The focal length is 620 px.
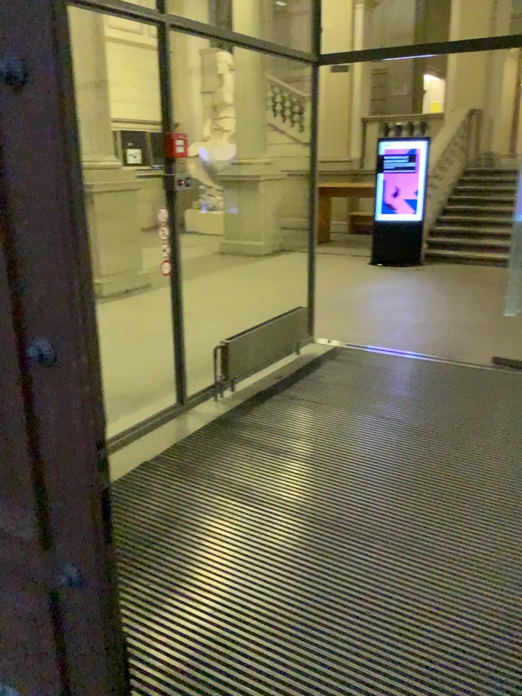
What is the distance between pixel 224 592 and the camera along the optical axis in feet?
7.75

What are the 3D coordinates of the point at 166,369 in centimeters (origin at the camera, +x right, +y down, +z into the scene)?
(-73, 16, 472)

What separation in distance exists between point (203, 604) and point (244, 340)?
2427 mm

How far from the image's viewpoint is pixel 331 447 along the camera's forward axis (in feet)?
11.5

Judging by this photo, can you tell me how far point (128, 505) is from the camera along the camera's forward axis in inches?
115

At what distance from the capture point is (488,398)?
13.7 feet

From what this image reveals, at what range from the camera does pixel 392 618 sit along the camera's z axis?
7.30ft

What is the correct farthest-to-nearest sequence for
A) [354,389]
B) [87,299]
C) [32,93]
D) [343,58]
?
[343,58]
[354,389]
[87,299]
[32,93]

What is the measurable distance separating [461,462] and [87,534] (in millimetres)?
2475

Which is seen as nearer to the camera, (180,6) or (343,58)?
(180,6)

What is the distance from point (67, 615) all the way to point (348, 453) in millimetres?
2200

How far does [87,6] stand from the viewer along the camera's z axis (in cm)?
297

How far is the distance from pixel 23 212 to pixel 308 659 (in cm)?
167

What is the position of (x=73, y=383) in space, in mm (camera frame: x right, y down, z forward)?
(-373, 71, 1223)

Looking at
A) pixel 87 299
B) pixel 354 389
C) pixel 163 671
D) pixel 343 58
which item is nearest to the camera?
pixel 87 299

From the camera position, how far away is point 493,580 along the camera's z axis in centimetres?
241

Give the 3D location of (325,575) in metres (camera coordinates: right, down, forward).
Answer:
(0.25, 0.89, 2.45)

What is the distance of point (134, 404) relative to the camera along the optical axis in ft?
13.5

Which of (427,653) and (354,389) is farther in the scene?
(354,389)

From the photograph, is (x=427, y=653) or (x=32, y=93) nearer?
(x=32, y=93)

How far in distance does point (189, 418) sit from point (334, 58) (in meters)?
2.99

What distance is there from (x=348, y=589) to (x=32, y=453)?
148cm

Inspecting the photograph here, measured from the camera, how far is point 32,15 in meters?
1.01
